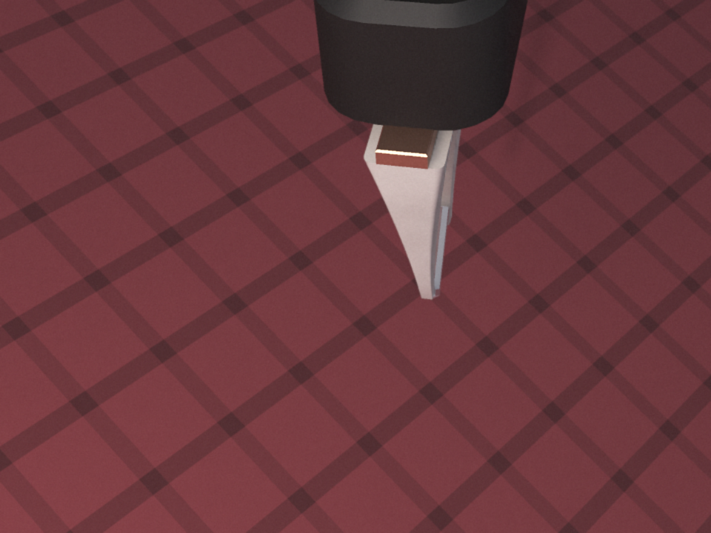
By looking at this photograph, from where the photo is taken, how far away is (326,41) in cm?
37.8

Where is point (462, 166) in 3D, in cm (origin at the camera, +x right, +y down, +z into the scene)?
(5.6, -5.2, 69.4)

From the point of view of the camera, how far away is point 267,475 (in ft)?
1.800

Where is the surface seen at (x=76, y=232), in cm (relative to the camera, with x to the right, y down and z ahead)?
(-12.4, -1.5, 58.8)

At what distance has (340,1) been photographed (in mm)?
365

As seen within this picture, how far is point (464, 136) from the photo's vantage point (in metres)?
0.708

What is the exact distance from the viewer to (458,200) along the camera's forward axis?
2.226 feet

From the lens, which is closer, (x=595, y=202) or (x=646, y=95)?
(x=595, y=202)

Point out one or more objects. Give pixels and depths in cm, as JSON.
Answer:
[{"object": "hex key", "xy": [440, 248], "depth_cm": 49.2}]

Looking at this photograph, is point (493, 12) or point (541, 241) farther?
point (541, 241)

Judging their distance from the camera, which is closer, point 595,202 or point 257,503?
point 257,503

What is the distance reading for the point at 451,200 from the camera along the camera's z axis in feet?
1.623

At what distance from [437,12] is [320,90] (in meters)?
0.336

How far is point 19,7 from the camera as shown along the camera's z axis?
0.655 metres

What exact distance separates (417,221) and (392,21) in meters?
0.082

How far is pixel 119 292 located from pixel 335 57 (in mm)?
233

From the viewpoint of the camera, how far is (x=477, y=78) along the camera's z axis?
37.4 centimetres

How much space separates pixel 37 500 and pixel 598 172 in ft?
1.198
